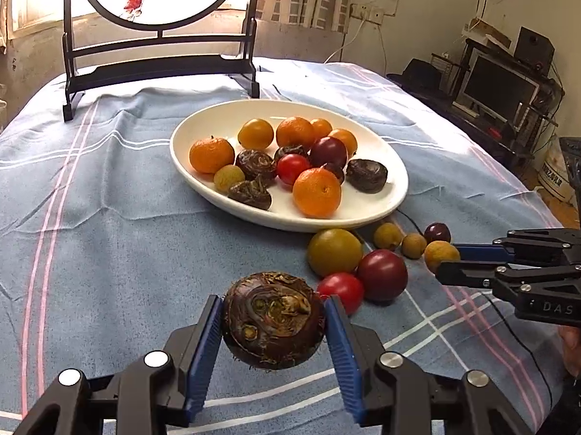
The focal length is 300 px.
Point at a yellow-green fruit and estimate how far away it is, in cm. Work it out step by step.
Position in the image: (333, 250)
Edge pixels: (307, 256), (361, 246)
Span in the image = √((361 − 307)² + (256 − 246)²) = 55 px
Physical span ≈ 4.1 cm
Distance from the camera = focal length × physical span ÷ span in the image = 300 × 4.1 ÷ 55 = 22.4 cm
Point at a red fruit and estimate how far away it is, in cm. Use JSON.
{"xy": [382, 271], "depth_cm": 19.7}
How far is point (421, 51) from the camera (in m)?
1.280
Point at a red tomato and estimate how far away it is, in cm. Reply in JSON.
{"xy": [342, 284], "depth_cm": 18.8}
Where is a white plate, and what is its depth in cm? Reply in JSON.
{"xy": [223, 119], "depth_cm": 35.8}
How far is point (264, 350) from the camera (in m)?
0.102
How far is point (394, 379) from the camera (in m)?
0.066
